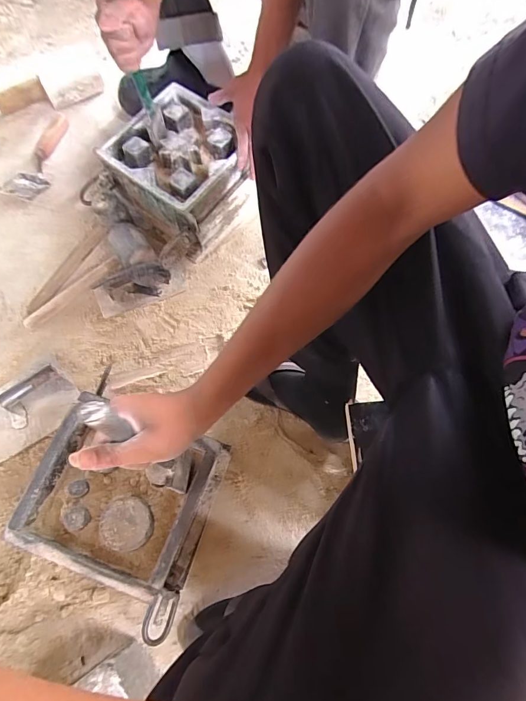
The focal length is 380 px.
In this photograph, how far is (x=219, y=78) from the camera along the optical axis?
933 mm

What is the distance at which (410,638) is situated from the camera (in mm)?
230

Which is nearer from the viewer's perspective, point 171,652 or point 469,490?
point 469,490

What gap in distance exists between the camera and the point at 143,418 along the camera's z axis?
1.130ft

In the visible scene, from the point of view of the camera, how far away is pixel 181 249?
0.81 m

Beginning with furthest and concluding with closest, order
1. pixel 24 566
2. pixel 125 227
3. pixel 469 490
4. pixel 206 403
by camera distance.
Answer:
1. pixel 125 227
2. pixel 24 566
3. pixel 206 403
4. pixel 469 490

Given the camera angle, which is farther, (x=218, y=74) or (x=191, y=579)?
(x=218, y=74)

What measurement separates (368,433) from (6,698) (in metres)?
0.45

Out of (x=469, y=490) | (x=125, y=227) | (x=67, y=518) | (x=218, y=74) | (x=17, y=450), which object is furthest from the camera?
(x=218, y=74)

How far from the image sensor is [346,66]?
0.40 meters

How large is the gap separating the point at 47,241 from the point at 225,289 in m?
0.40

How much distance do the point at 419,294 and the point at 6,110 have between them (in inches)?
39.59

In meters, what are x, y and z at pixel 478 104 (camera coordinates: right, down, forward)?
(0.130, -0.143, 0.262)

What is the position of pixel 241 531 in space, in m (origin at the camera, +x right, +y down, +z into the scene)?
(-0.037, 0.311, 0.607)

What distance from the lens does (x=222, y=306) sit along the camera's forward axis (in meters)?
0.79

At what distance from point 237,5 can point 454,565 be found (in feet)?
4.95

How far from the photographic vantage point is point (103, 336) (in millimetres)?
760

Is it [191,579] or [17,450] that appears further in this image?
[17,450]

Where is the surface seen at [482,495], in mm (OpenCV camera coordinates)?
(174, 117, 289)

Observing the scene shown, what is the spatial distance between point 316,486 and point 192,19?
35.59 inches

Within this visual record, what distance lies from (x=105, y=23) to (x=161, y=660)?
0.92 m

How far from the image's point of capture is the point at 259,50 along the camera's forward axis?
28.76 inches

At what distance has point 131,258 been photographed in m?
0.76
